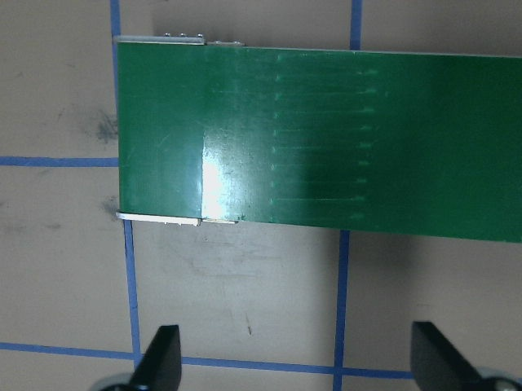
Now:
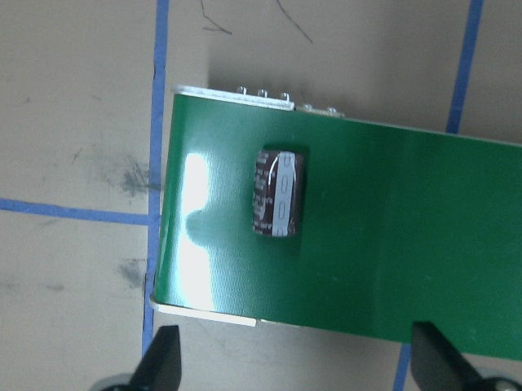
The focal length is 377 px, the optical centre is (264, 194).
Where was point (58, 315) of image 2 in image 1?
[58, 250]
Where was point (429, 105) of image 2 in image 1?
[334, 39]
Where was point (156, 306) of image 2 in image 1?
[120, 216]
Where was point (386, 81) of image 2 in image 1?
[295, 23]
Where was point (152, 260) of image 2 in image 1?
hidden
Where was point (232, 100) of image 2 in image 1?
[157, 42]
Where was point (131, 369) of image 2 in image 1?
[120, 291]
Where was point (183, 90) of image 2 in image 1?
[120, 39]
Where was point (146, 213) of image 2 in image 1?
[117, 155]
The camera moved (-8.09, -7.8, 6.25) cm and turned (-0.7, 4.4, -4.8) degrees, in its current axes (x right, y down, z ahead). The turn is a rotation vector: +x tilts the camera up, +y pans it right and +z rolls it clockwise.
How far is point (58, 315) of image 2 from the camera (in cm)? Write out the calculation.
In image 1: (58, 250)
Lens distortion: small
With the camera's turn undone = (58, 250) rotated by (0.7, -4.4, 4.8) degrees = (15, 228)
Shift in y = 228 − 315 = -87 px
Pixels from centre = 228 − 194 = 34 px
Depth = (focal length × move down − pixels from centre × move ahead) ÷ shift = (377 × (-7.8) − 34 × 6.25) ÷ (-87) = (-2940.6 − 212.5) ÷ (-87) = -3153.1 ÷ (-87) = 36.2 cm
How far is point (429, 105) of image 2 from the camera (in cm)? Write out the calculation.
In image 1: (334, 39)
Lens distortion: small
With the camera's turn undone = (334, 39) rotated by (0.7, -4.4, 4.8) degrees = (317, 41)
Shift in x = 317 − 429 = -112 px
Pixels from centre = 317 − 264 = 53 px
Depth = (focal length × move right − pixels from centre × move ahead) ÷ shift = (377 × (-8.09) − 53 × 6.25) ÷ (-112) = (-3049.93 − 331.25) ÷ (-112) = -3381.18 ÷ (-112) = 30.2 cm
